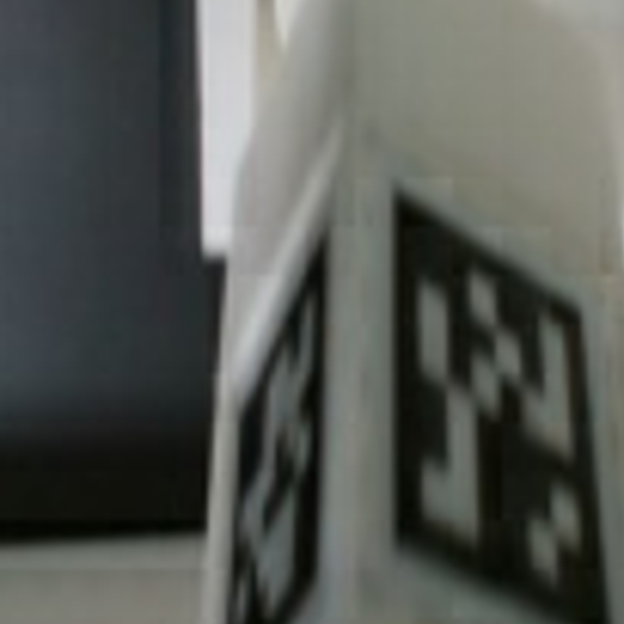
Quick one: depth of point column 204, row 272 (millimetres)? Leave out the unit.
173
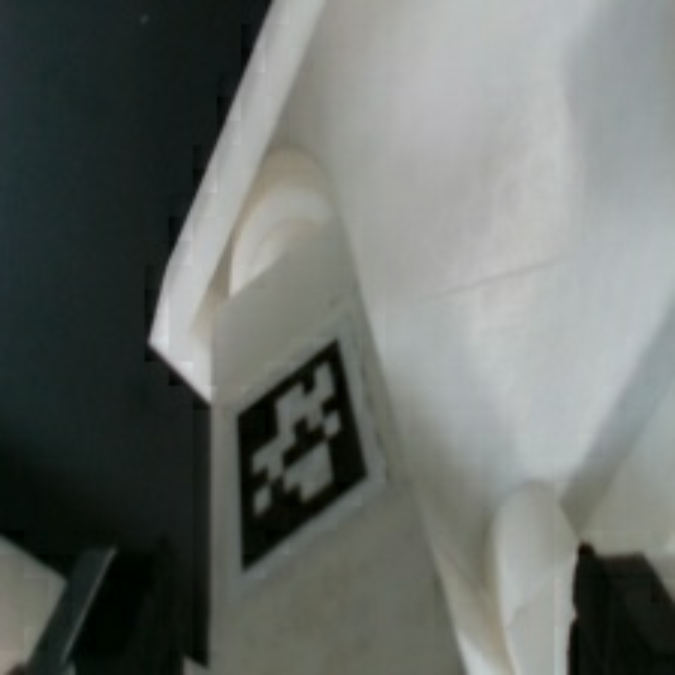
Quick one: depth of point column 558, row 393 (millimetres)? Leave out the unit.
173
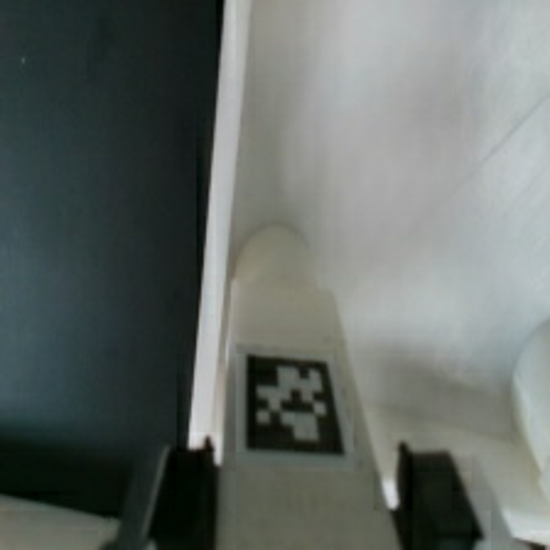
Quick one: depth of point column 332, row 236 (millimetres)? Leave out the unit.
144
